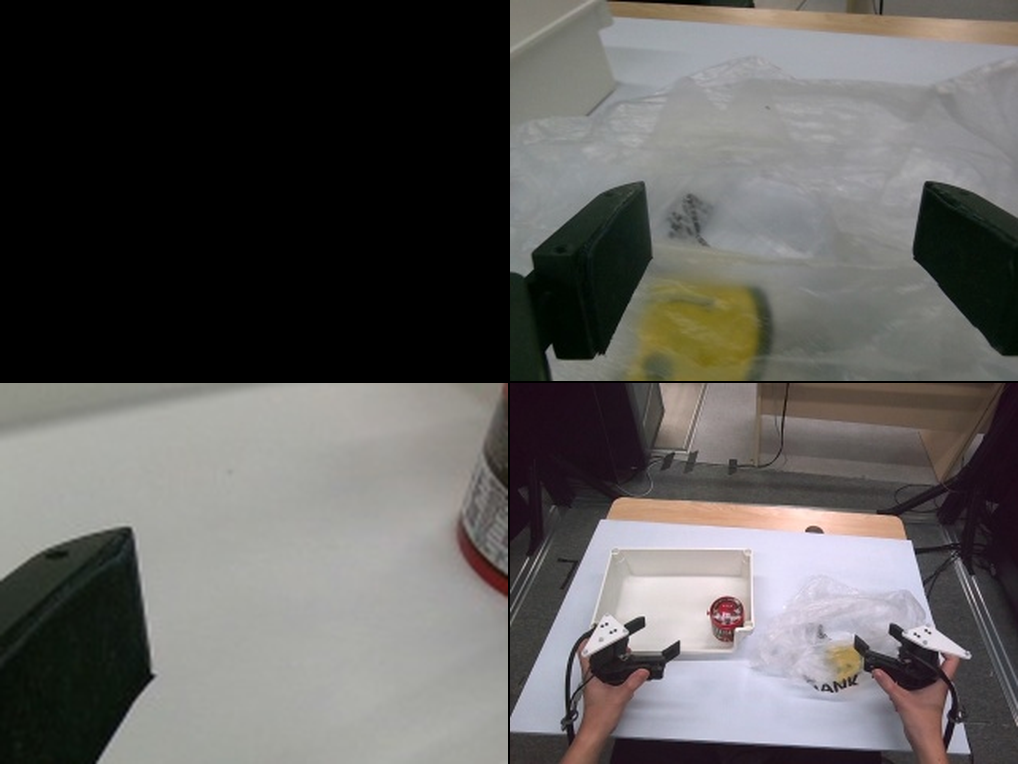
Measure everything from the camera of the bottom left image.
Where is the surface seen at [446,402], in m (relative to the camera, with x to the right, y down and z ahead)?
(0.085, -0.076, 0.277)

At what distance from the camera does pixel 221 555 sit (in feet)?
0.69

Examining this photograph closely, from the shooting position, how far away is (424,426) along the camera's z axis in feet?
0.86

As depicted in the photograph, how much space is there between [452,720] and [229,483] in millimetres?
114

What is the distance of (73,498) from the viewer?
0.23 meters

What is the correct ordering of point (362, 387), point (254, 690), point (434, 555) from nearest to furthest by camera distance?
point (254, 690) < point (434, 555) < point (362, 387)

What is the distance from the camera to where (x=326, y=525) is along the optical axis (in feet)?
0.73

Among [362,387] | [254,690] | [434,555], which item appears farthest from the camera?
[362,387]

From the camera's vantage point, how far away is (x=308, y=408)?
269 millimetres

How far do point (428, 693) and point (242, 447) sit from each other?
12.0 centimetres

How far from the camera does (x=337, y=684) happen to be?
18.0cm

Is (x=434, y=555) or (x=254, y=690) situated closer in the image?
(x=254, y=690)

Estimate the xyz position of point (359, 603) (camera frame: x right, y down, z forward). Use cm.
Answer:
(3.3, 0.9, 19.9)

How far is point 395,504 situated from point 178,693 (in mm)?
103

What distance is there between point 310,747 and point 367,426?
14.4cm

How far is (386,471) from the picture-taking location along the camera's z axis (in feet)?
0.80

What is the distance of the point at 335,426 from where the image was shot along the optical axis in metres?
0.26

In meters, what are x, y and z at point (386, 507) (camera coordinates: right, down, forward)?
(0.048, -0.024, 0.229)

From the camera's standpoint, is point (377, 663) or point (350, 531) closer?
point (377, 663)

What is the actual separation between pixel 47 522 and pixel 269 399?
104 millimetres

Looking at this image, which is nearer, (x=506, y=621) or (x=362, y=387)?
(x=506, y=621)

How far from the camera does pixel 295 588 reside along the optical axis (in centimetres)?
20.3

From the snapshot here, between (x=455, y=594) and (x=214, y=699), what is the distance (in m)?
0.08
